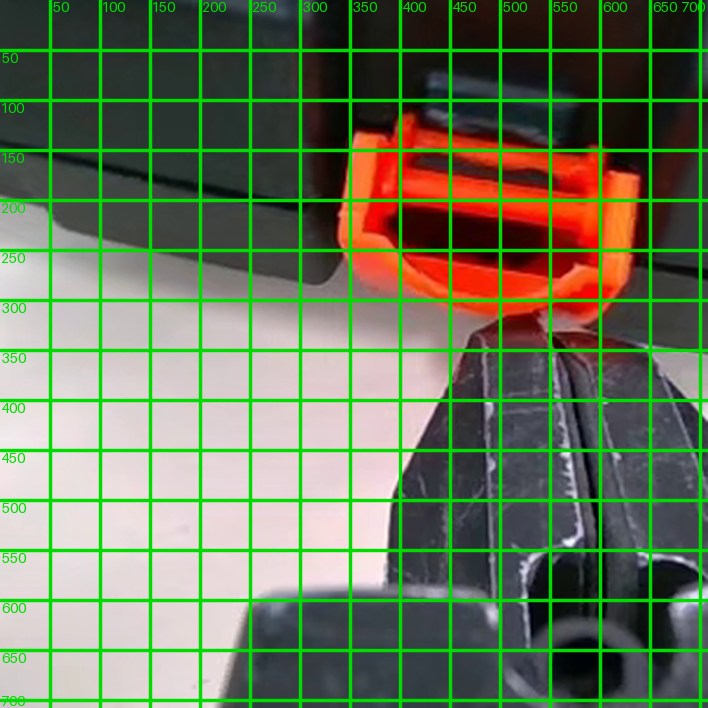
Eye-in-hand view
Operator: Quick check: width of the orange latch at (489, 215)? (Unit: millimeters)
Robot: approx. 15 mm
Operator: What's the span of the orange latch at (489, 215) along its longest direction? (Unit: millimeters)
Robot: approx. 25 mm
